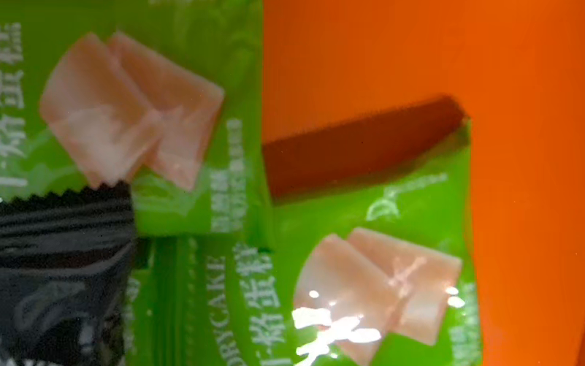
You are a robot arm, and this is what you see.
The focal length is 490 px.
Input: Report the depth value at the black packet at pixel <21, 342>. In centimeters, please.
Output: 7.7
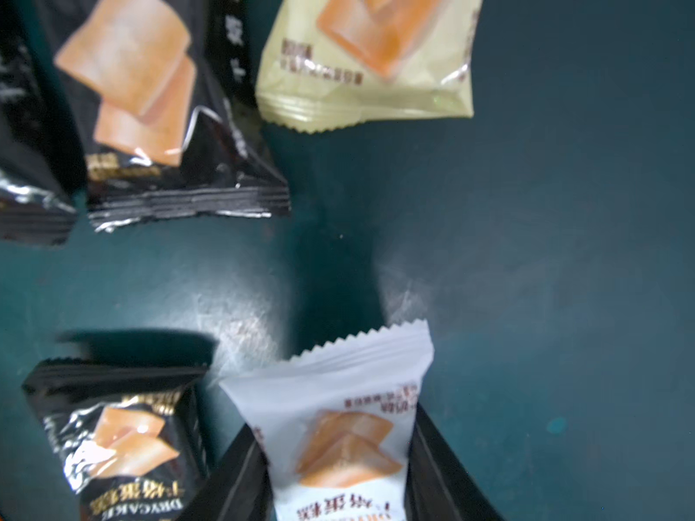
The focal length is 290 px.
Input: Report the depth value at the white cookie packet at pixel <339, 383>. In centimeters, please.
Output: 6.7
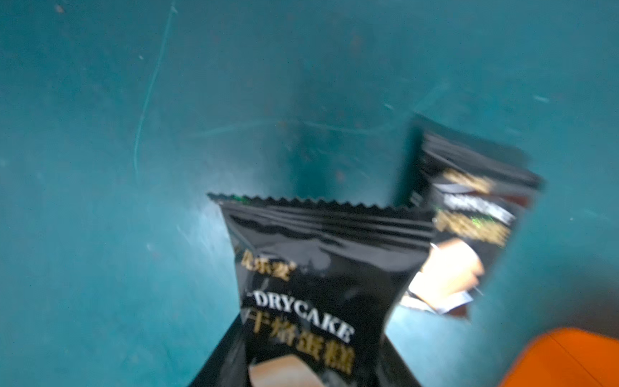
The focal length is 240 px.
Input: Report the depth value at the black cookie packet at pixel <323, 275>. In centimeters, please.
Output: 5.9
